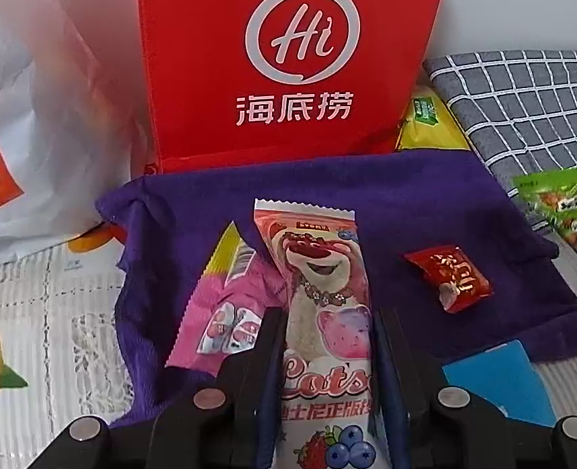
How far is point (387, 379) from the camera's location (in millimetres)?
86

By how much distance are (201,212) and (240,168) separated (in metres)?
0.050

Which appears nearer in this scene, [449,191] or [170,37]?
[170,37]

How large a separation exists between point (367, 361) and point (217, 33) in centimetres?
23.4

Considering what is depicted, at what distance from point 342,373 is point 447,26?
0.450 meters

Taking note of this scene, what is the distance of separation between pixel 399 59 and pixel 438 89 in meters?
0.132

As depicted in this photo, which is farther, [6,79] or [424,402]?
[6,79]

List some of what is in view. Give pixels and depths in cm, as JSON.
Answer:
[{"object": "pink crimped packet", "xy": [219, 320], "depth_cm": 20.9}, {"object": "small red wrapped candy", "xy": [448, 278], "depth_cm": 30.2}, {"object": "purple towel", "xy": [470, 211], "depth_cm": 36.9}]

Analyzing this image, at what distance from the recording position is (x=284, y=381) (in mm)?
95

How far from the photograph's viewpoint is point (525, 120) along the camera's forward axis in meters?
0.419

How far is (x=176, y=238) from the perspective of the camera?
0.328m

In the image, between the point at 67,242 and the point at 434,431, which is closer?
the point at 434,431

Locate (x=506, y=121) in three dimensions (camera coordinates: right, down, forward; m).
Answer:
(0.245, -0.126, 0.408)

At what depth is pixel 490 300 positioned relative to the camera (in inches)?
12.14

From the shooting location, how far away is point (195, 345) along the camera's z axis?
202 mm

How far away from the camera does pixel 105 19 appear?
0.303 meters

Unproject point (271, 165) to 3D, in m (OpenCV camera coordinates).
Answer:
(-0.015, -0.059, 0.350)

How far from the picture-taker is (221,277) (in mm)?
229
